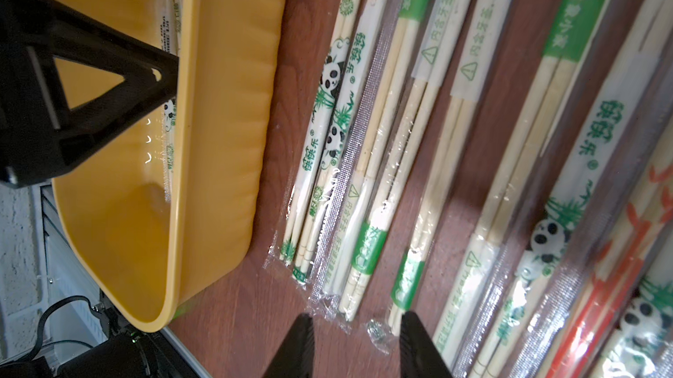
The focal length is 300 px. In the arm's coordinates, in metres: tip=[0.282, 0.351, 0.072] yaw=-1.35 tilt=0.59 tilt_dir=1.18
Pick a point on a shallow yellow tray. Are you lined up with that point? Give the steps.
Shallow yellow tray: at (154, 249)
Going straight down, the gripper lands at: (420, 264)
Error right in the picture ≈ -0.202 m
Error up in the picture ≈ -0.027 m (measured parallel to the ground, though from here the point appears above the landing spot)
Picture right, in the arm's axes = (cos(yaw), sin(yaw)) = (cos(-1.35), sin(-1.35)) = (0.219, -0.976)
Picture up, in the arm's axes = (-sin(yaw), cos(yaw)) = (0.976, 0.219)
Move = error right · picture right + error up · picture up = -0.202 · (0.219, -0.976) + (-0.027) · (0.976, 0.219) = (-0.071, 0.191) m
New position = tip + move = (0.282, 0.351) + (-0.071, 0.191) = (0.211, 0.542) m
Distance to move = √((-0.071)² + 0.191²) = 0.204 m
Lined up (within 0.02 m)? 0.204 ≥ 0.02, so no
